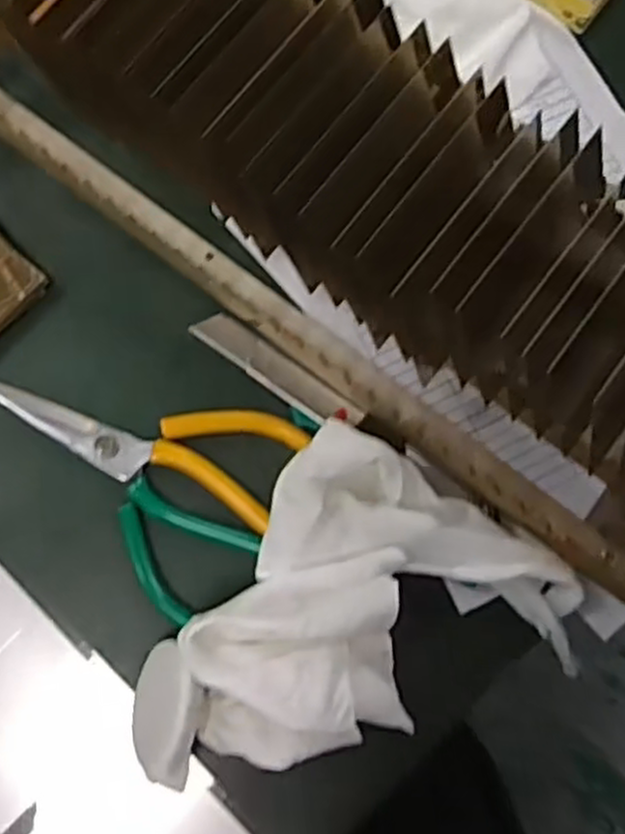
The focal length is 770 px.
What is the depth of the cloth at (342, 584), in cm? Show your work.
Edge pixels: (405, 454), (163, 786)
Actual size ~ 18.3 cm
Size in pixels = sqrt((405 - 163)**2 + (786 - 454)**2) = 411 px
Depth = focal length * actual size / size in pixels = 770 * 18.3 / 411 = 34.3 cm
